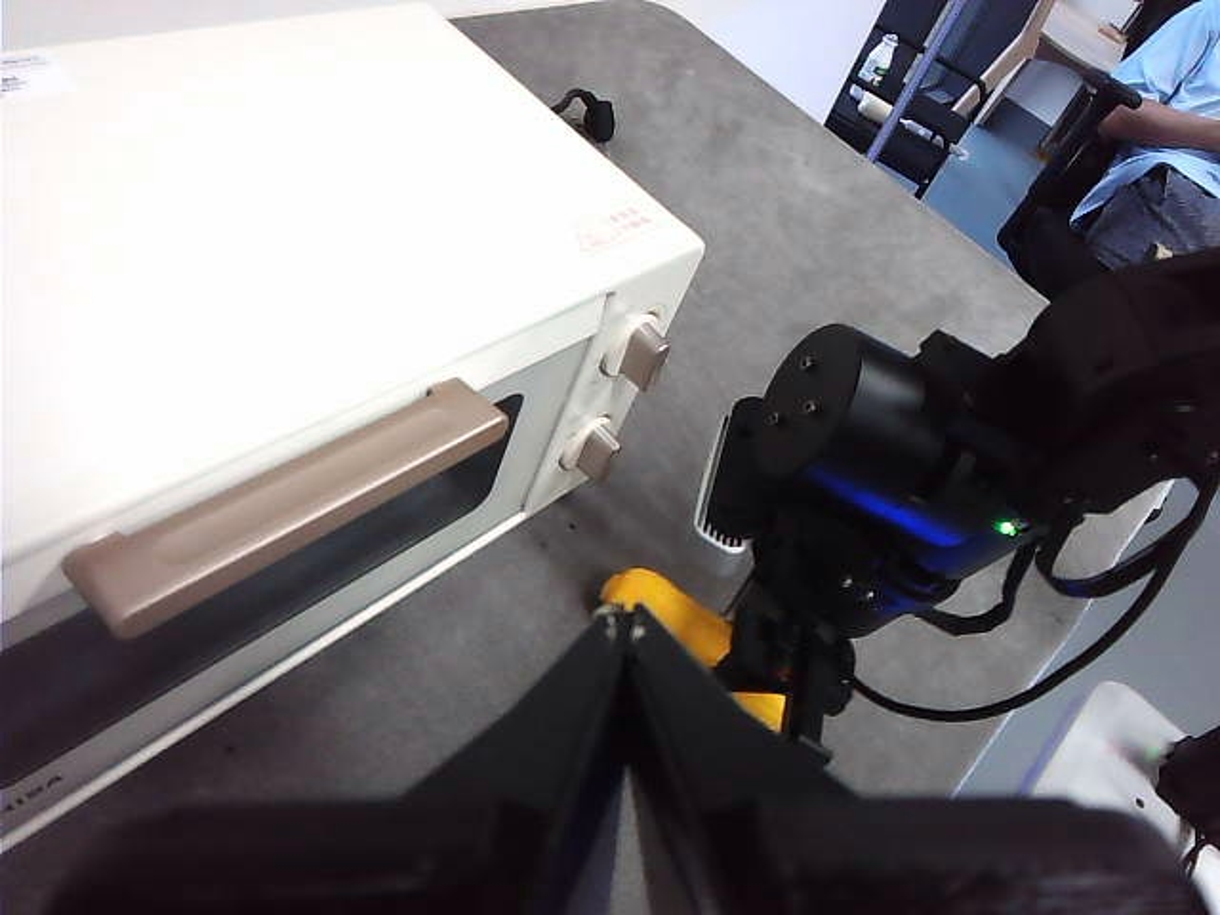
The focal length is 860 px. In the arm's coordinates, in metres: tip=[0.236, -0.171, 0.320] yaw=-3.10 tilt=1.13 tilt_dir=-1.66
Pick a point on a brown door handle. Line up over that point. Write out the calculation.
Brown door handle: pixel (142, 576)
Spot straight below the gripper: (503, 895)
Offset right in the picture: about -0.103 m
Offset up in the picture: about 0.072 m
Picture right, in the arm's axes = (cos(yaw), sin(yaw)) = (cos(-3.10), sin(-3.10)) = (-0.999, -0.042)
Picture up, in the arm's axes = (-sin(yaw), cos(yaw)) = (0.042, -0.999)
Move = offset right * picture right + offset up * picture up = -0.103 * (-0.999, -0.042) + 0.072 * (0.042, -0.999) = (0.106, -0.068) m
Target = tip + move = (0.236, -0.171) + (0.106, -0.068) = (0.342, -0.239) m
Distance to move = sqrt(0.106^2 + (-0.068)^2) = 0.126 m
Lined up before moving (within 0.02 m)? 0.126 >= 0.02, so no
